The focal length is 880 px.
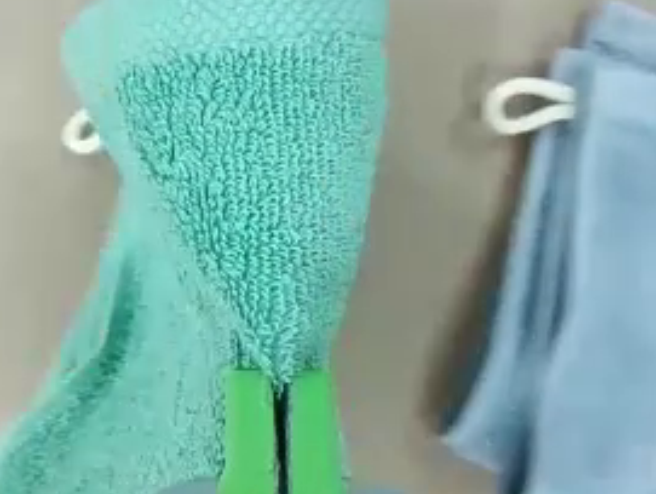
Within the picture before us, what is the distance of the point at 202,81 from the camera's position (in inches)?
5.02

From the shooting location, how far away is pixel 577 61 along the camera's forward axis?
31.2 cm

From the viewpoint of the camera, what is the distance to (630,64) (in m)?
0.32

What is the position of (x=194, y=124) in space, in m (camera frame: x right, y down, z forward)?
(-0.020, -0.018, 0.129)

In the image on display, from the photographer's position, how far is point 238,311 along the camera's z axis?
140 mm

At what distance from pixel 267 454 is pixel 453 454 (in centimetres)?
21.0

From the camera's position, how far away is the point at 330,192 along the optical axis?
0.14 meters

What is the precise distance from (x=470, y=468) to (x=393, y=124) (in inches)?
5.18

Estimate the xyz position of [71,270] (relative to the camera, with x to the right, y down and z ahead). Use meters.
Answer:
(-0.094, 0.009, 0.314)

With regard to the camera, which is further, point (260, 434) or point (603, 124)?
point (603, 124)

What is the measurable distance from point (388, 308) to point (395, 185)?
4.5 cm

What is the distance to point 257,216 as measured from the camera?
0.13 meters

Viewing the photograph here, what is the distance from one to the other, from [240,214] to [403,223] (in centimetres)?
19.1

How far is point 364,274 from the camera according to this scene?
31.9cm

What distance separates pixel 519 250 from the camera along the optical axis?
0.31 m

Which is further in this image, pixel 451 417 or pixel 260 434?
pixel 451 417

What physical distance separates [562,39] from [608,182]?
60 millimetres

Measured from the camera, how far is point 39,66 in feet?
1.03

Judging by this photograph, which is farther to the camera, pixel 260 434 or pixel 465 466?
pixel 465 466

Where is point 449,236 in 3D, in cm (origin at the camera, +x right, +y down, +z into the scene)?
(4.5, -0.4, 32.1)

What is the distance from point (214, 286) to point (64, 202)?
193 millimetres
